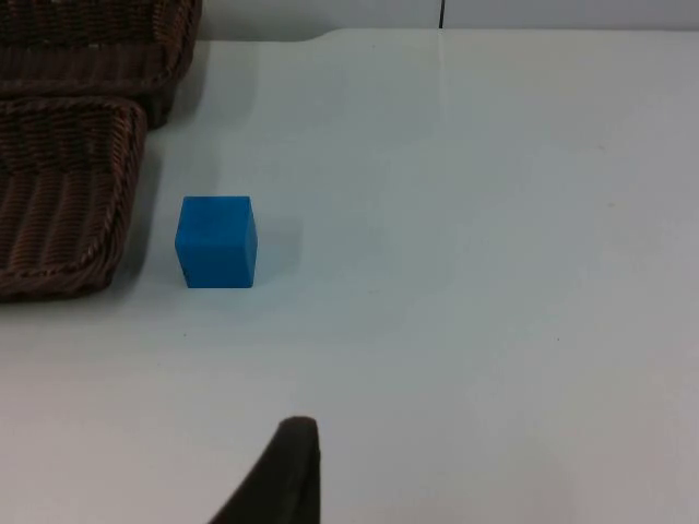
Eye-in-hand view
Who's farther from the camera here, the spot at pixel (154, 448) or the spot at pixel (249, 43)? Answer: the spot at pixel (249, 43)
Please tell me whether the spot at pixel (47, 58) or the spot at pixel (627, 177) is farther from the camera. Answer: the spot at pixel (47, 58)
What's the depth to the spot at pixel (519, 302) in millimetres? No need to be exact. Answer: 490 millimetres
Compute the depth of the spot at pixel (658, 134) in camera coordinates. (in millimetres) No need to be exact. Answer: 613 millimetres
What's the range from the camera to the spot at pixel (622, 98) in millimetres? No need to be exact. Answer: 647 millimetres
how far is it the spot at pixel (154, 448) to the spot at pixel (47, 58)
(in millimetres) No need to be exact. Answer: 452 millimetres
